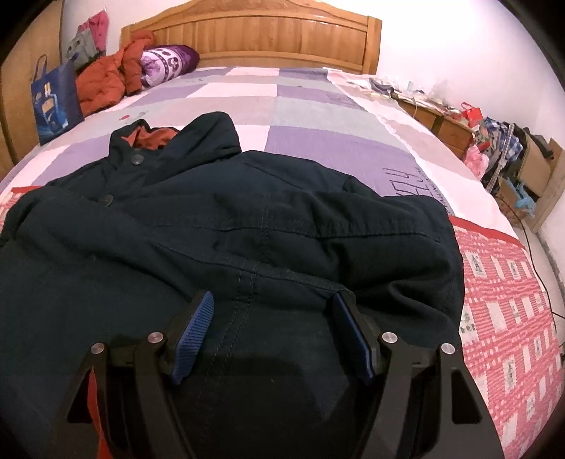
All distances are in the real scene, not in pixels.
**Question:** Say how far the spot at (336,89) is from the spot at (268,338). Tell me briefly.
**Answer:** Estimated: 111.7cm.

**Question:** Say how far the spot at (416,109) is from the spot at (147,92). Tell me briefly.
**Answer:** Estimated: 166.9cm.

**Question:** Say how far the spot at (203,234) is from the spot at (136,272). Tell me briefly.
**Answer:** Estimated: 5.7cm.

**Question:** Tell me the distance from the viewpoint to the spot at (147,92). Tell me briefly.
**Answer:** 74.8cm from the camera.

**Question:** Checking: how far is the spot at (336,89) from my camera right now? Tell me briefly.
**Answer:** Roughly 84.5cm.

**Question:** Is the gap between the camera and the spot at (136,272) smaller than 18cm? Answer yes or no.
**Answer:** yes

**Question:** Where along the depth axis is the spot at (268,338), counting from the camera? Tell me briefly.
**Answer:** 10.9cm, roughly.

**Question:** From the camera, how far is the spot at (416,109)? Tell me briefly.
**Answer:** Approximately 107.8cm.

